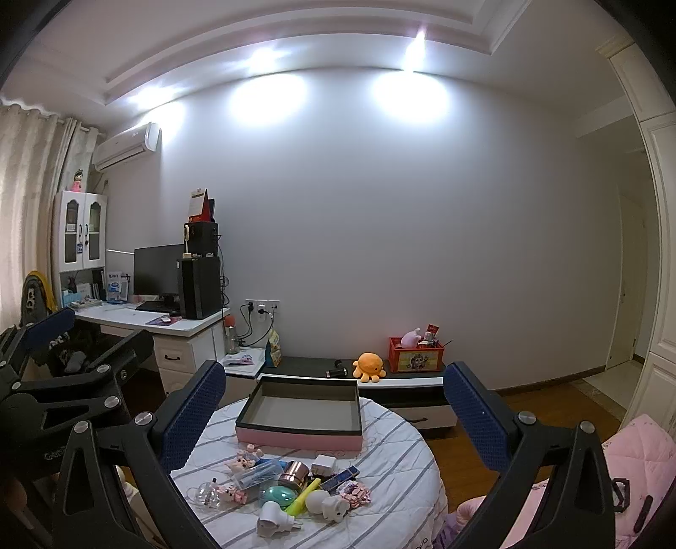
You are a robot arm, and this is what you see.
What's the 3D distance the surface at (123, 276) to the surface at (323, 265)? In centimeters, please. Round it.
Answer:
179
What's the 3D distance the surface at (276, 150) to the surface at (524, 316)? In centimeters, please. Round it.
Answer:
219
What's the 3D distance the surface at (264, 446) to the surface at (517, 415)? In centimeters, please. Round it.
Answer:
56
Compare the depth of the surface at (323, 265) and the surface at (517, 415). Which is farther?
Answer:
surface at (323, 265)
